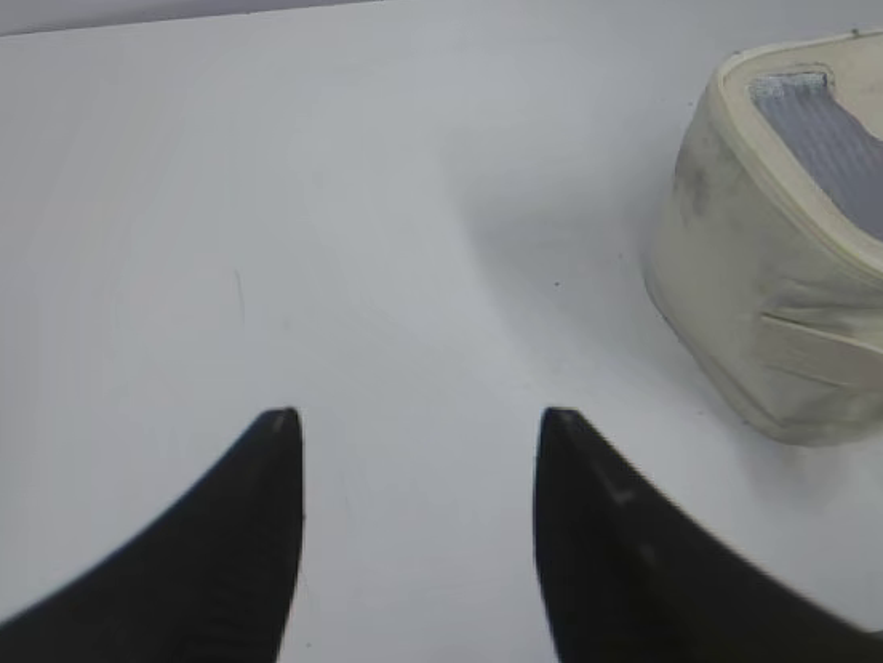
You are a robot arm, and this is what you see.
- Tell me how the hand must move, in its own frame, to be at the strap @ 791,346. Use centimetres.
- 17.4 cm right, then 9.4 cm down, then 22.4 cm forward
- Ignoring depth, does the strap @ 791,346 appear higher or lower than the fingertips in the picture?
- higher
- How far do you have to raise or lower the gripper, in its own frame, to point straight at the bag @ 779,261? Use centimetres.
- 5.2 cm down
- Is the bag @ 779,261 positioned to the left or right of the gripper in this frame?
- right
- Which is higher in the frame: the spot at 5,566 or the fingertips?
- the fingertips
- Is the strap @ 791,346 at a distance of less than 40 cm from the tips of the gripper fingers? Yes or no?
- yes
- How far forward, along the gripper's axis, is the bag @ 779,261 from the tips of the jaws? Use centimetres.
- about 22.2 cm
